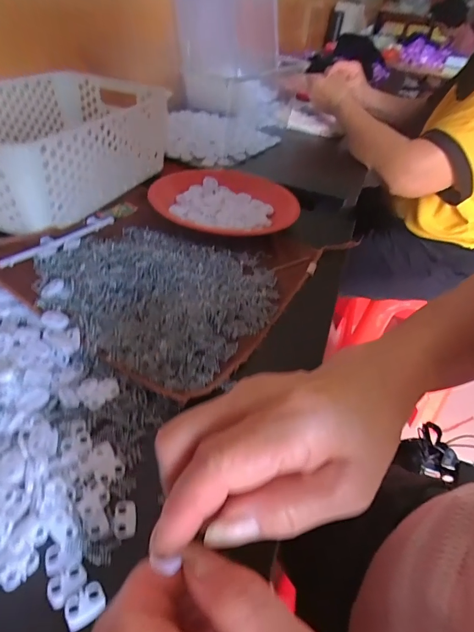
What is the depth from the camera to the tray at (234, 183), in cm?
49.8
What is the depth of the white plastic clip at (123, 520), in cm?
22.4
